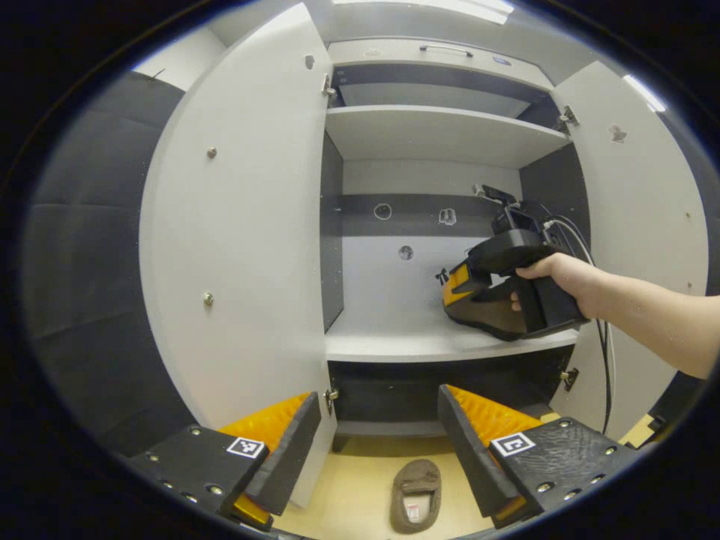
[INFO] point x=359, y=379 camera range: 52.3 centimeters.
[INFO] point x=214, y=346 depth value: 12.0 centimeters.
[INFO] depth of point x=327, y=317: 43.0 centimeters.
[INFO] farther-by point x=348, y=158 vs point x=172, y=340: 43.2 centimeters.
